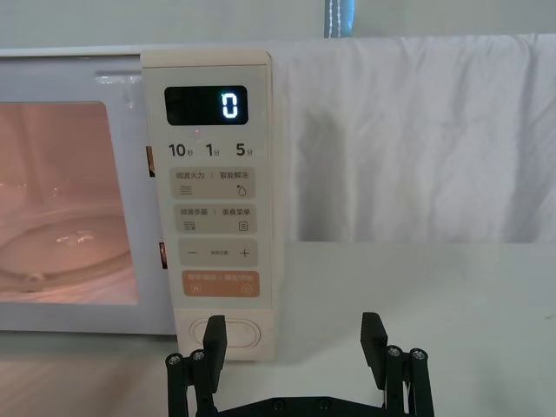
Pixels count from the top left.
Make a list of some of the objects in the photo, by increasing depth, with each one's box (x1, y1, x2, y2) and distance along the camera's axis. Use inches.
- white microwave oven: [0, 49, 283, 352], 9.5 in
- white curtain: [274, 35, 556, 242], 21.9 in

